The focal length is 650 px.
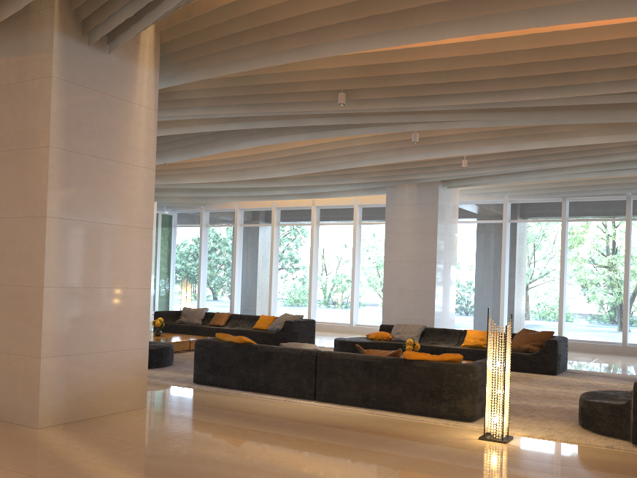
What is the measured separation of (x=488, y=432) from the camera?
5825 mm

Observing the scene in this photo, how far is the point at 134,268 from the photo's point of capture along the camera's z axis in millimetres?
6729

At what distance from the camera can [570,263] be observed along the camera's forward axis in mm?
14695

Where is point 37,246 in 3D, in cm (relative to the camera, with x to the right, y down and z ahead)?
(-250, 7, 594)

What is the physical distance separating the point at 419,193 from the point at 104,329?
8904 millimetres

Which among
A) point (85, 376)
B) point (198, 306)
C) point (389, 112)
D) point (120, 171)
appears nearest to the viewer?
point (85, 376)

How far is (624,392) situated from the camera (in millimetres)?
6494

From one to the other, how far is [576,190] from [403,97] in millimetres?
7890

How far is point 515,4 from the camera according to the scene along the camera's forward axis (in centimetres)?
514

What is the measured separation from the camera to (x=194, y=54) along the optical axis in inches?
273

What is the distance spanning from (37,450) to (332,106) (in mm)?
5024

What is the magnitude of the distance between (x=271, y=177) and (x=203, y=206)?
24.3 feet

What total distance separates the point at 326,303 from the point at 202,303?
4.50 meters

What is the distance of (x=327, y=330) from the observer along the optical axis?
58.4 ft

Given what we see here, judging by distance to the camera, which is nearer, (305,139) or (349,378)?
(349,378)

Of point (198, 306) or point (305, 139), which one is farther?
point (198, 306)

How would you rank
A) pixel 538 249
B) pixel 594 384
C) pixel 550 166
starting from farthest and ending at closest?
pixel 538 249 > pixel 550 166 > pixel 594 384

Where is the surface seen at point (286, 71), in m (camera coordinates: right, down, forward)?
(-0.37, -1.96, 7.76)

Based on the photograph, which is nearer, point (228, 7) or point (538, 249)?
point (228, 7)

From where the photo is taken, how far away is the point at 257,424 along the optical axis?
614 centimetres

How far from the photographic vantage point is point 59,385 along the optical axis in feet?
19.6

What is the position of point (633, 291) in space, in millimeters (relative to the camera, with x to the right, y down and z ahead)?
(6984, 1156, 13929)

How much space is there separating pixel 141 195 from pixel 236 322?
7801mm
